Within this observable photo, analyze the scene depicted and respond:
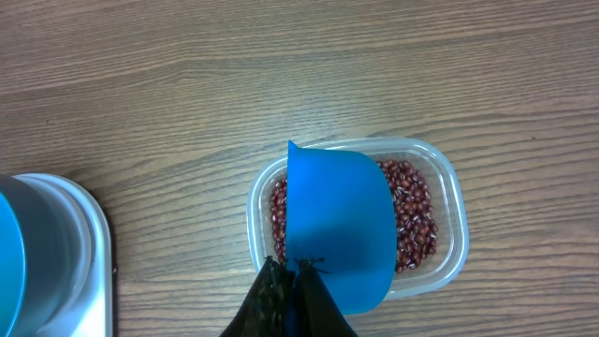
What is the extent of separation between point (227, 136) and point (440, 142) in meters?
0.213

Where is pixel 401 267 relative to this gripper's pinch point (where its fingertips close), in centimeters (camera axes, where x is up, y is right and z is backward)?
(-4.4, 8.2, -14.1)

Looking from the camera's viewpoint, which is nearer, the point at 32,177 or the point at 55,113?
the point at 32,177

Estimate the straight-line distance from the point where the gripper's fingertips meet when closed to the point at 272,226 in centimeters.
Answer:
16.2

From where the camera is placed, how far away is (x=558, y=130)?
29.6 cm

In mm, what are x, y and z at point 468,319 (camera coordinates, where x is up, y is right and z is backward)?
(-141, 159, -278)

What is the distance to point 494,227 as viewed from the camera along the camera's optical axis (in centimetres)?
28.7

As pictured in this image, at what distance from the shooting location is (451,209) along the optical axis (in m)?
0.225

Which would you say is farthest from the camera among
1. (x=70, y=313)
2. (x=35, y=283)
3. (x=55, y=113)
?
(x=55, y=113)

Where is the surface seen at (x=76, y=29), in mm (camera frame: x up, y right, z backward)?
(152, -244, -332)

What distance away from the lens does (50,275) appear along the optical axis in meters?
0.219

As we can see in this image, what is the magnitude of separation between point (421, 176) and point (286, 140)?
13.1cm

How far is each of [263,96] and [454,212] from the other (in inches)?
8.06

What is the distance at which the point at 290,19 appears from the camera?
1.058 ft

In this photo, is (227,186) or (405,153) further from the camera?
(227,186)

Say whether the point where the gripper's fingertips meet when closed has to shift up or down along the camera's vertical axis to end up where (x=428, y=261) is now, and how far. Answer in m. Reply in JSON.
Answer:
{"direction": "down", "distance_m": 0.039}

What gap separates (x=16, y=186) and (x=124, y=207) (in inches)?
3.73

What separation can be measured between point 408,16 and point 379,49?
0.158ft

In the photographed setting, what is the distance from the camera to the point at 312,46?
1.042 ft

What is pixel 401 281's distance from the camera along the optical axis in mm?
227

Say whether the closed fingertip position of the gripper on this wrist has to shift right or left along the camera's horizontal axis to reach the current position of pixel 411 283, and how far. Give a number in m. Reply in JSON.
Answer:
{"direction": "right", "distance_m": 0.084}

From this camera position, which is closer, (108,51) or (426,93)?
(426,93)

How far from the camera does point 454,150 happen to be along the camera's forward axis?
298mm

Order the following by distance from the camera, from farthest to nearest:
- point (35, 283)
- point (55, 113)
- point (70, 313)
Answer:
1. point (55, 113)
2. point (70, 313)
3. point (35, 283)

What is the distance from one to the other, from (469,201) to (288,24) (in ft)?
0.841

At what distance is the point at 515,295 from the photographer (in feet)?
0.915

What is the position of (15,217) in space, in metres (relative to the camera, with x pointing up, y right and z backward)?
(-0.034, -0.187, -0.200)
